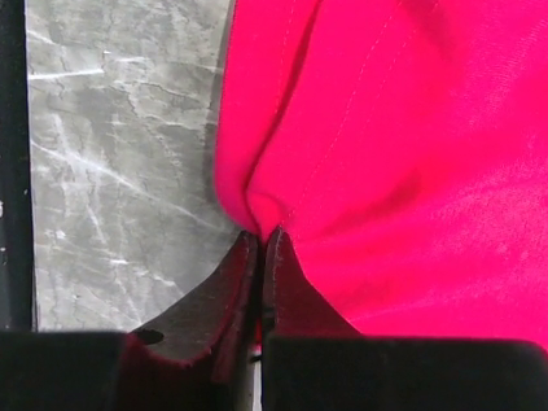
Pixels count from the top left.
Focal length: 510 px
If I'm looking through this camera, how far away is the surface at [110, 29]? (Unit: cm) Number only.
12.2

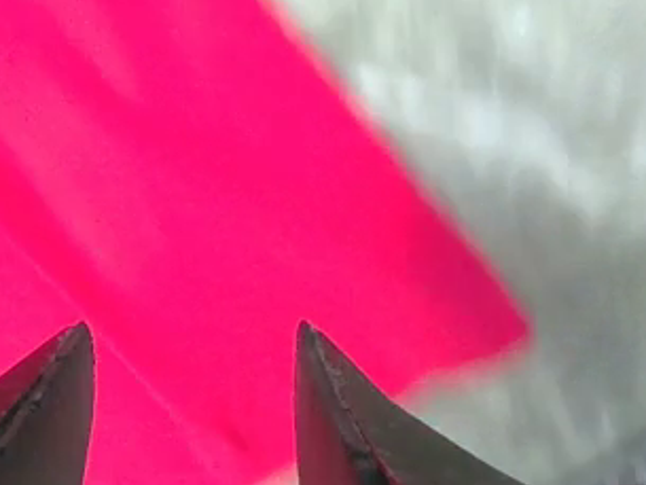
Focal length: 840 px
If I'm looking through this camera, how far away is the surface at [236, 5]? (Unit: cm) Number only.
24.6

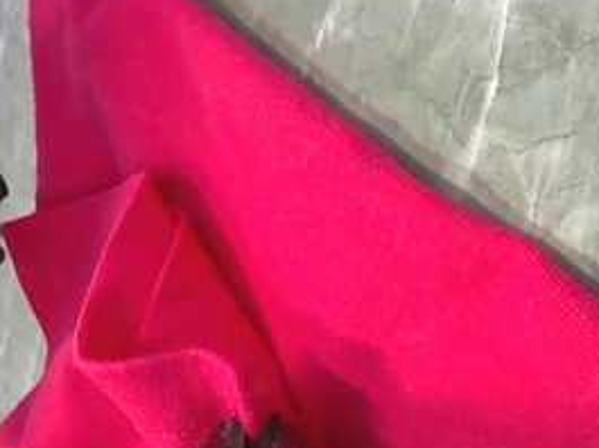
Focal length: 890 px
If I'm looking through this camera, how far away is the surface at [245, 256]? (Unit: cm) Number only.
17.3

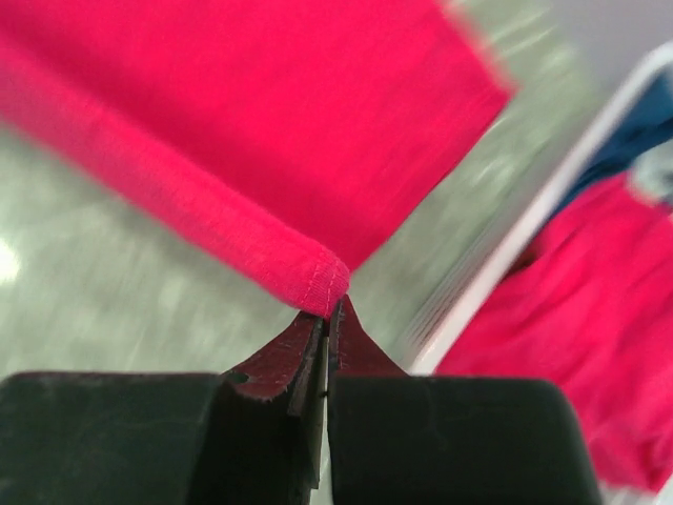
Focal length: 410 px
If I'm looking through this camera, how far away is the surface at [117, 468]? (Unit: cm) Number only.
2.9

